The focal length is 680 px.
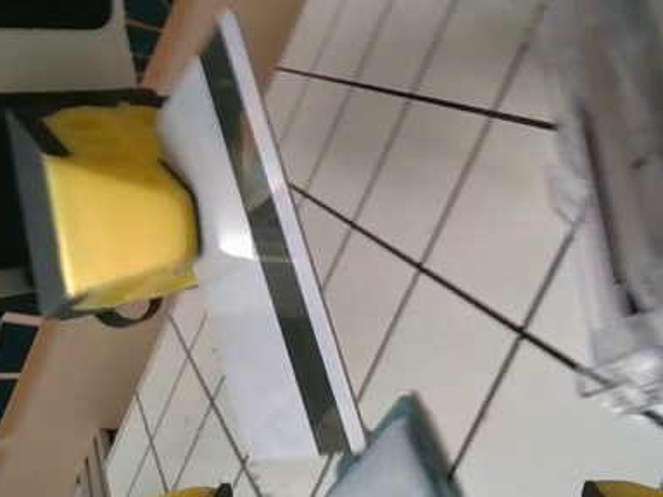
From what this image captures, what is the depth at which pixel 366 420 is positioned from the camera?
1.332ft

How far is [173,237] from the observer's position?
0.161 metres

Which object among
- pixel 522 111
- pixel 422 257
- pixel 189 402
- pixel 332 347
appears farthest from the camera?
pixel 189 402

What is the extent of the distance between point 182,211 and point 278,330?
40 mm

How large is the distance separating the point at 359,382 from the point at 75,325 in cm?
51.1

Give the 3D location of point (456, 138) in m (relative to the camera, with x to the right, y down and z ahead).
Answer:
(0.078, -0.068, 0.421)

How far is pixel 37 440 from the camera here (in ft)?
2.820

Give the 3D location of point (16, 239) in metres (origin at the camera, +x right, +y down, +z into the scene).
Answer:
(-0.095, -0.003, 0.215)

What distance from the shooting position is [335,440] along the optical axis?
12.9 cm

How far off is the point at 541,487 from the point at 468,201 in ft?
0.556

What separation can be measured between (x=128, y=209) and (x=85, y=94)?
0.070 m

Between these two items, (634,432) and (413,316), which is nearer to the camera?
(634,432)

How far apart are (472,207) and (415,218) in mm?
54

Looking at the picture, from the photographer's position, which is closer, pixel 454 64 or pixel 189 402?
pixel 454 64

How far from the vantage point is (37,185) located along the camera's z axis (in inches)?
6.90

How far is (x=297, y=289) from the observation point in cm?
13.1

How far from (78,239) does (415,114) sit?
0.341 meters

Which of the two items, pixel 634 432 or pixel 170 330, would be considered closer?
pixel 634 432

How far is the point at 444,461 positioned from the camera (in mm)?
336

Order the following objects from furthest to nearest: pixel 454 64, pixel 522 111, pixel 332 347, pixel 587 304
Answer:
pixel 454 64 > pixel 522 111 > pixel 587 304 > pixel 332 347

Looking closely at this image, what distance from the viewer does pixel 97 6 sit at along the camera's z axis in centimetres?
21.4

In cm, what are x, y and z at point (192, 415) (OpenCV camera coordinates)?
(-12.7, 15.4, 63.6)

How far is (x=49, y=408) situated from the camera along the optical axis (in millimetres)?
851
